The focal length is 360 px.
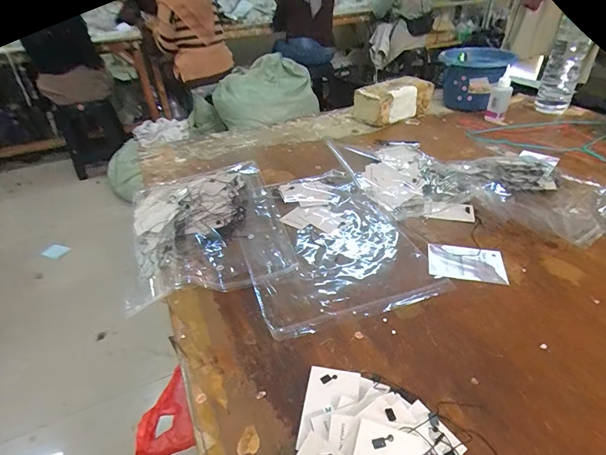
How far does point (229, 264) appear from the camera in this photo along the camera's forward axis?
52.6cm

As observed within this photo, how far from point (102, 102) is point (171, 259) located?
195.1 centimetres

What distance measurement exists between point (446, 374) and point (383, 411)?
0.11m

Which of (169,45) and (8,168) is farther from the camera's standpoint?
(8,168)

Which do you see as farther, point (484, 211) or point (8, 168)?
point (8, 168)

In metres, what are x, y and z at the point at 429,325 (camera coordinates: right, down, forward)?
(0.151, 0.117, 0.429)

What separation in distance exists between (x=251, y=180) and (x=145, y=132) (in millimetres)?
1790

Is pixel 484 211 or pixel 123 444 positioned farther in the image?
pixel 123 444

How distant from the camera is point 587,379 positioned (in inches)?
14.37

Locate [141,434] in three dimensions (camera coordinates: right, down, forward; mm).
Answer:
(-254, 324, 565)

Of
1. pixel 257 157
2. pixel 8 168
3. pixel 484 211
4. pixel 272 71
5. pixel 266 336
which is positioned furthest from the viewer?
pixel 8 168

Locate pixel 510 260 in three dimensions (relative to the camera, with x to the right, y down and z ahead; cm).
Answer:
(29.7, 4.7, 51.4)

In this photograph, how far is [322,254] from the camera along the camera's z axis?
54.2 centimetres

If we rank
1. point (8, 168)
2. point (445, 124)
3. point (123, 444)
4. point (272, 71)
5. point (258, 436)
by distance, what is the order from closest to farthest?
point (258, 436), point (445, 124), point (123, 444), point (272, 71), point (8, 168)

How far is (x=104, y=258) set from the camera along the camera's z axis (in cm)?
164.1

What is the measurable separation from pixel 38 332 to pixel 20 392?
241 mm

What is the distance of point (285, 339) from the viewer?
42.2 cm

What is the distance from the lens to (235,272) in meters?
0.51

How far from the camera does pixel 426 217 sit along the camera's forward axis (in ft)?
1.98

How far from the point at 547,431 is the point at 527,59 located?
2188 millimetres

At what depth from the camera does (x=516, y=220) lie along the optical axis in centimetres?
58.3

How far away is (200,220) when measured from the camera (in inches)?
23.53

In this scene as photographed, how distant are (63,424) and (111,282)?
25.91 inches
